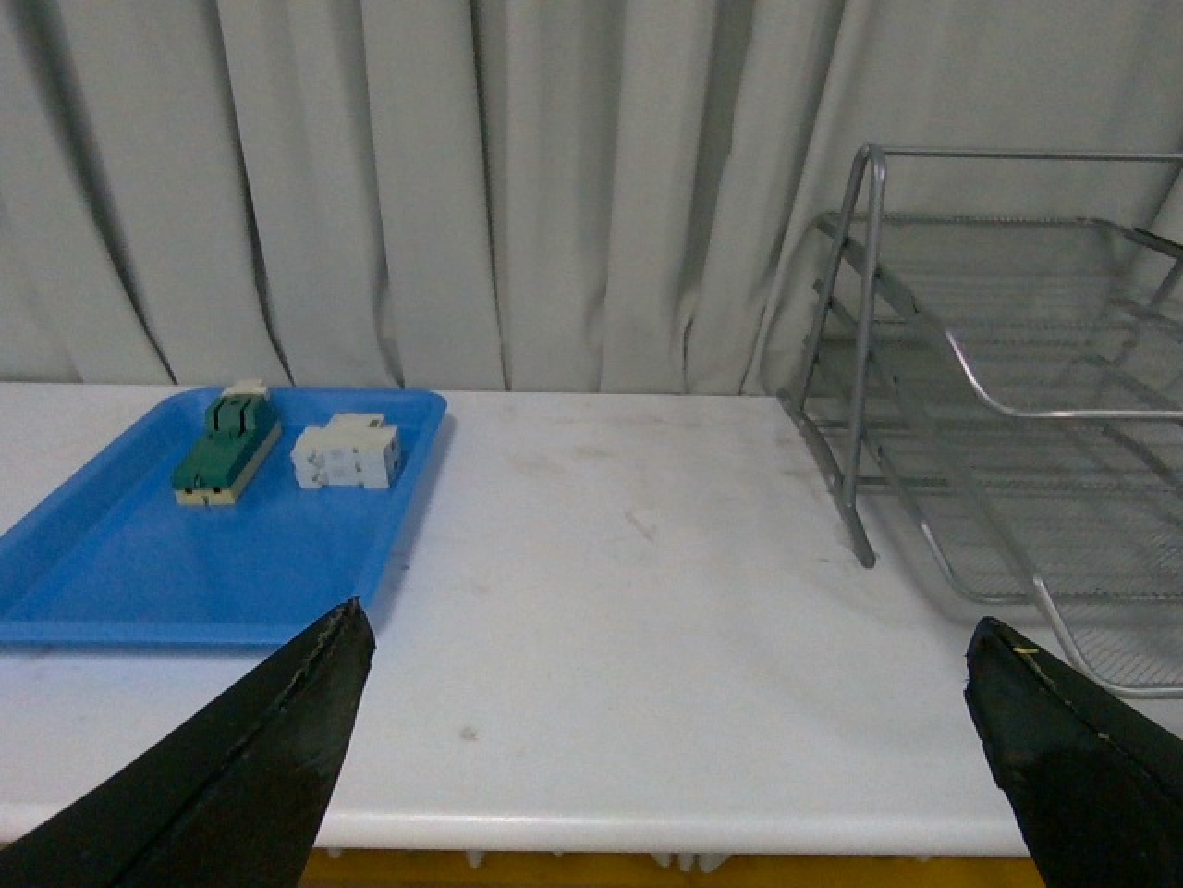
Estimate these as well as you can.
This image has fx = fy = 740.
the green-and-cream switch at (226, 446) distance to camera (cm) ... 60.1
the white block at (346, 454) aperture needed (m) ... 0.085
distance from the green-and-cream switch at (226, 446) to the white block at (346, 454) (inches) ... 4.3
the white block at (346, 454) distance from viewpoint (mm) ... 579
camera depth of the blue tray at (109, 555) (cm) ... 51.9
